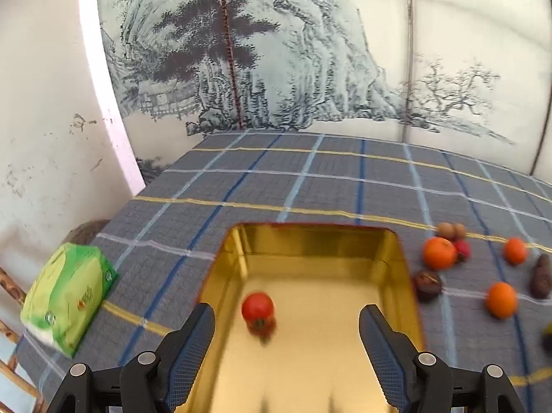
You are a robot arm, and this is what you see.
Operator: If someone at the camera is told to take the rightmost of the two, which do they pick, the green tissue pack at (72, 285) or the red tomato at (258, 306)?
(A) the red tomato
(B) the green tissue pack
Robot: (A)
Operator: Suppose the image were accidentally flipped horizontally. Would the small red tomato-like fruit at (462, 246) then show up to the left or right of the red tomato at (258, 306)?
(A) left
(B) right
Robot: (A)
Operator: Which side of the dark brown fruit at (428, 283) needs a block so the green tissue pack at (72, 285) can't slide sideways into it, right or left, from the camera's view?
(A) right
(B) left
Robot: (B)
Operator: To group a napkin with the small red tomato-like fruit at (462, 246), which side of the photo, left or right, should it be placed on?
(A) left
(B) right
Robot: (B)
